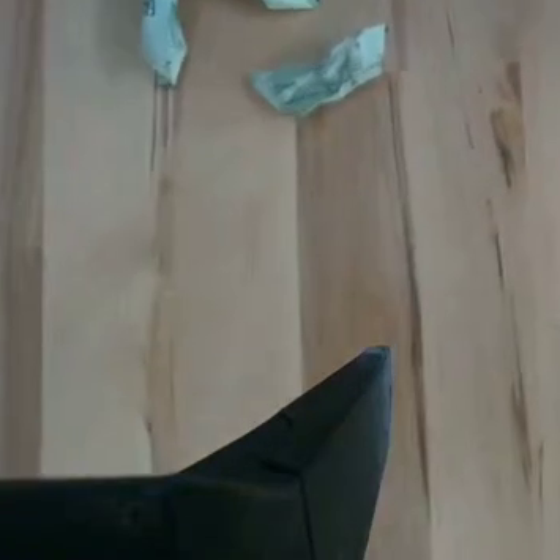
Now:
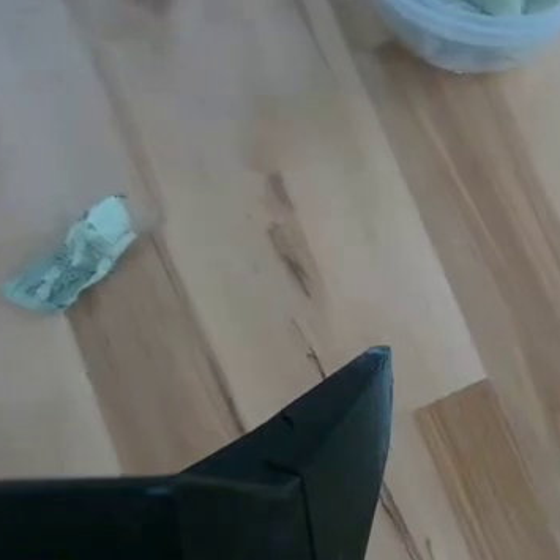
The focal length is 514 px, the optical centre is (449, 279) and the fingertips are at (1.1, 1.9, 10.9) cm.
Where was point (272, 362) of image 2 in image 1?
[459, 233]
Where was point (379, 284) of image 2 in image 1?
out of view
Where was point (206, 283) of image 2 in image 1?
[424, 139]
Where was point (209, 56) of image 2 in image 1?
out of view
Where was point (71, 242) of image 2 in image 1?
[335, 53]
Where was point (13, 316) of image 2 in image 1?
[254, 108]
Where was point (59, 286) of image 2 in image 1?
[301, 93]
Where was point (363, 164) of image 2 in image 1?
out of view
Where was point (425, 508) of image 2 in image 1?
[548, 415]
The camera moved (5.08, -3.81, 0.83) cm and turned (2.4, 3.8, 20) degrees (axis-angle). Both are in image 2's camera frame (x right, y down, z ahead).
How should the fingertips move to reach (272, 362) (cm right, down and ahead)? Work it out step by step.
Match in image 1: (459, 233)
Lens distortion: small
Without the rotation = (459, 233) rotated by (-2.4, -3.8, -20) degrees = (413, 259)
Parallax in x = 413 - 272 = 141 px
Pixels from centre = 413 - 449 = -36 px
Depth = (focal length · move right - pixels from centre · move ahead) / parallax = (514 · 5.08 - (-36) · 0.83) / 141 = (2611.12 - (-29.88)) / 141 = 2641 / 141 = 18.7 cm
Right of the camera = (x - centre x) · depth / focal length = (272 - 449) · 18.7 / 514 = -6.4 cm
Down from the camera = (y - centre y) · depth / focal length = (362 - 279) · 18.7 / 514 = 3.0 cm
From the fingertips = (right, down, depth) - fingertips = (-6.4, 3.0, 18.7) - (1.1, 1.9, 10.9) = (-7.5, 1.1, 7.8) cm
If I closed now, would that point be between the fingertips? no
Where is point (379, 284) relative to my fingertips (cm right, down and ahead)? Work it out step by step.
Match in image 1: out of view, so can't triangulate
Depth ≈ 19.8 cm
Right of the camera = (x - centre x) · depth / focal length = (379 - 449) · 19.8 / 514 = -2.7 cm
Down from the camera = (y - centre y) · depth / focal length = (284 - 279) · 19.8 / 514 = 0.2 cm
From the fingertips = (right, down, depth) - fingertips = (-2.7, 0.2, 19.8) - (1.1, 1.9, 10.9) = (-3.8, -1.7, 8.9) cm
If I closed now, would that point be between the fingertips? no
